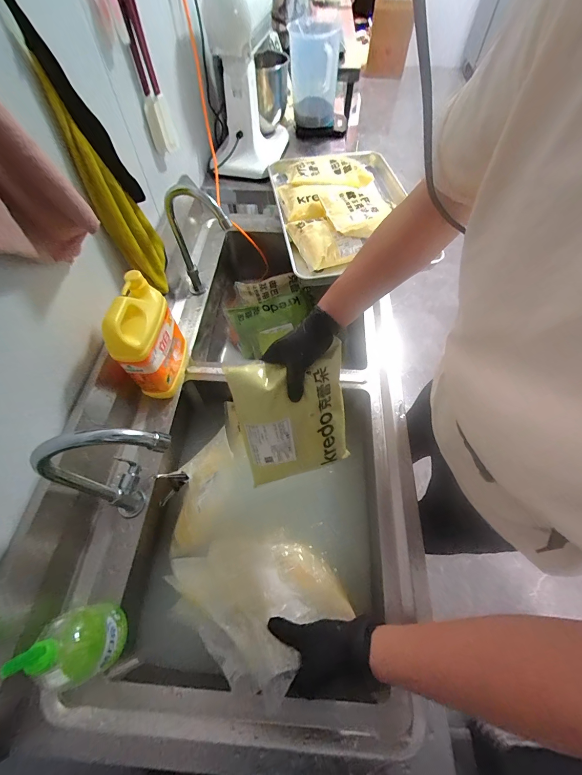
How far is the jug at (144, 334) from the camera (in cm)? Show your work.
Endpoints: (112, 302), (183, 380)
Actual size ≈ 19.6 cm
Size in the image = sqrt((183 - 112)^2 + (380 - 302)^2) = 105 px
Focal length ≈ 310 px
Depth = focal length * actual size / size in the image = 310 * 19.6 / 105 = 57.9 cm
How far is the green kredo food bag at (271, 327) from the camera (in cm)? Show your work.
Endpoints: (230, 331), (308, 307)
Actual size ≈ 24.6 cm
Size in the image = sqrt((308 - 230)^2 + (331 - 307)^2) = 82 px
Depth = focal length * actual size / size in the image = 310 * 24.6 / 82 = 93.0 cm
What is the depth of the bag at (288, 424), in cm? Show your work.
Endpoints: (256, 361), (285, 478)
Actual size ≈ 20.8 cm
Size in the image = sqrt((285 - 256)^2 + (478 - 361)^2) = 121 px
Depth = focal length * actual size / size in the image = 310 * 20.8 / 121 = 53.3 cm
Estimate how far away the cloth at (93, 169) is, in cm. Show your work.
Endpoints: (31, 62), (165, 265)
Actual size ≈ 43.6 cm
Size in the image = sqrt((165 - 31)^2 + (265 - 62)^2) = 243 px
Depth = focal length * actual size / size in the image = 310 * 43.6 / 243 = 55.6 cm
